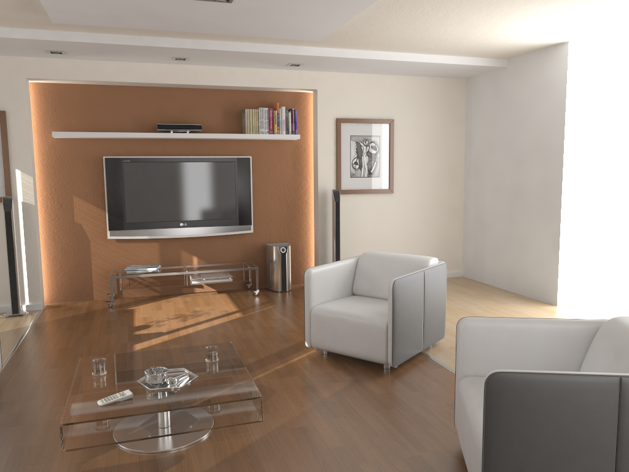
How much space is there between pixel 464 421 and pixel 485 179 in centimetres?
459

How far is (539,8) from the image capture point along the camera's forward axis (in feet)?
13.6

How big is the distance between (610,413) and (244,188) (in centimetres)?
486

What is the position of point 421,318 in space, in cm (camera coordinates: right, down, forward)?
(78, 60, 397)

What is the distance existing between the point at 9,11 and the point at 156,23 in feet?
3.61

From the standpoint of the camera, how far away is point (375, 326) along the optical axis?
3.72 m

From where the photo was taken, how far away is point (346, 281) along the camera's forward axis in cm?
443

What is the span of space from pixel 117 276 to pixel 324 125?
2.83 metres

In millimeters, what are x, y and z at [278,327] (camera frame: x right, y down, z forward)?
(-320, 817, 4847)

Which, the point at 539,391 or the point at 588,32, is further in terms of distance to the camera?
the point at 588,32

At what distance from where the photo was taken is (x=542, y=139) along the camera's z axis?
5605mm

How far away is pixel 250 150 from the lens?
20.8 ft

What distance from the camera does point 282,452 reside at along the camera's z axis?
2698mm

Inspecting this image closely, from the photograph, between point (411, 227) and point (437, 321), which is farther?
point (411, 227)

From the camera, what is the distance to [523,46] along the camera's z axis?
541 centimetres

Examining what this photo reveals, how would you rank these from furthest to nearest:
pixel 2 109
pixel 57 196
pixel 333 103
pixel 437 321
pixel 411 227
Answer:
pixel 411 227 > pixel 333 103 > pixel 57 196 > pixel 2 109 > pixel 437 321

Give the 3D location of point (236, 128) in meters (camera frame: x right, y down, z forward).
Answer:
(-0.90, -1.23, 6.25)

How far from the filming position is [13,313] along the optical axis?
5308 millimetres

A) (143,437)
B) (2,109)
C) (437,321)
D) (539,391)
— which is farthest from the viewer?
(2,109)

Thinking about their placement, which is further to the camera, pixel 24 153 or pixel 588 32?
pixel 24 153

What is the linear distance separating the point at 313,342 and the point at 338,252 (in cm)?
232

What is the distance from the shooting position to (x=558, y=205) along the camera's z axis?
544cm

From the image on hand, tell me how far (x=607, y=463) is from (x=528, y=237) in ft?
13.8
